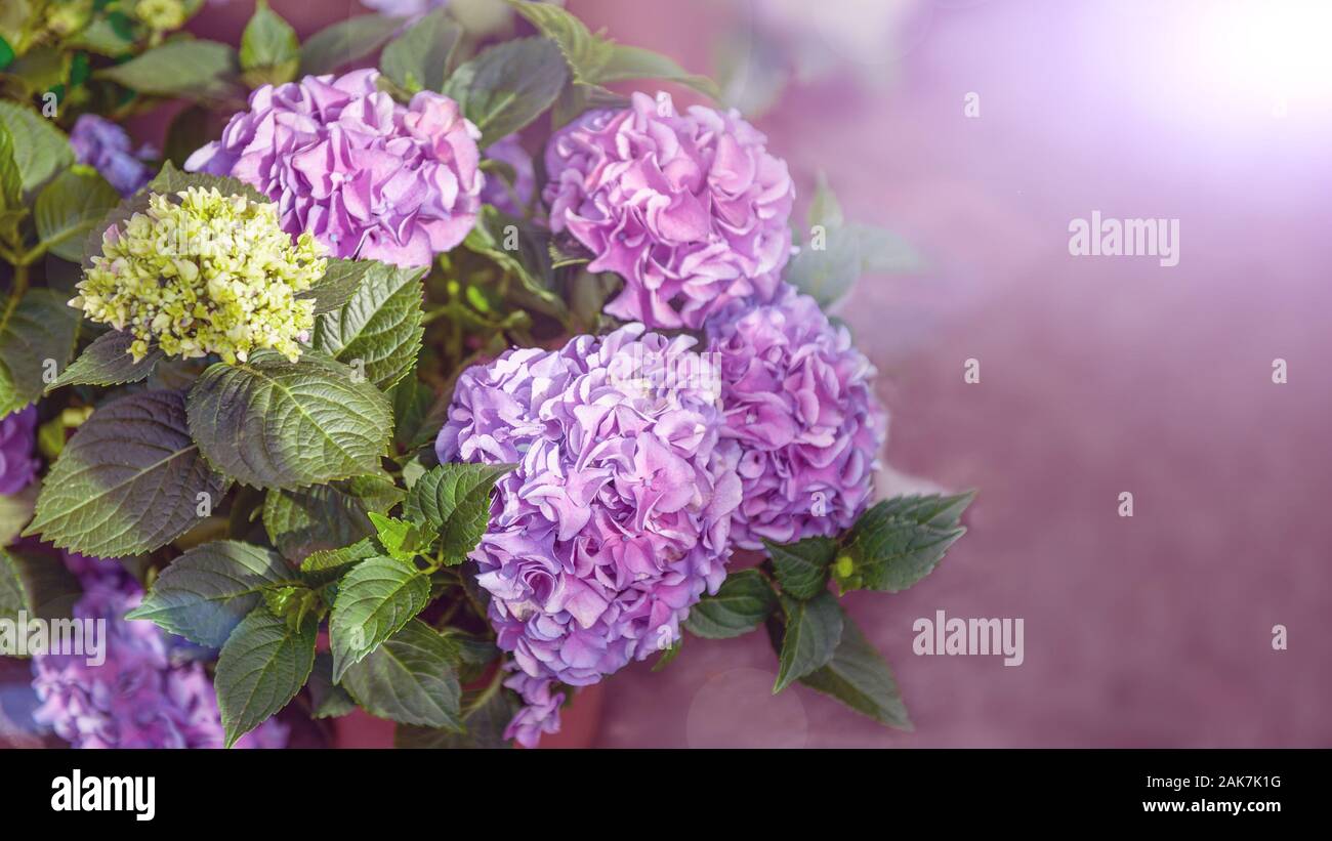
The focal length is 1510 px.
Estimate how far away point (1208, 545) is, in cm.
92.8
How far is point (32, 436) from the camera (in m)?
0.846
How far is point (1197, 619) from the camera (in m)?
0.939
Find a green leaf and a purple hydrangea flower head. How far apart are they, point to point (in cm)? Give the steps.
Green leaf: at (128, 479), depth ~ 74.8 cm
Purple hydrangea flower head: at (595, 503), depth ~ 72.1 cm
Offset in the image plane ~ 23.4 cm
Depth offset = 74.8 - 72.1 = 2.7 cm
Straight-line distance = sqrt(offset in the image plane**2 + depth offset**2) = sqrt(23.4**2 + 2.7**2) = 23.6 cm
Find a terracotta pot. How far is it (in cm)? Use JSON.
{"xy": [568, 734], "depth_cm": 91.9}
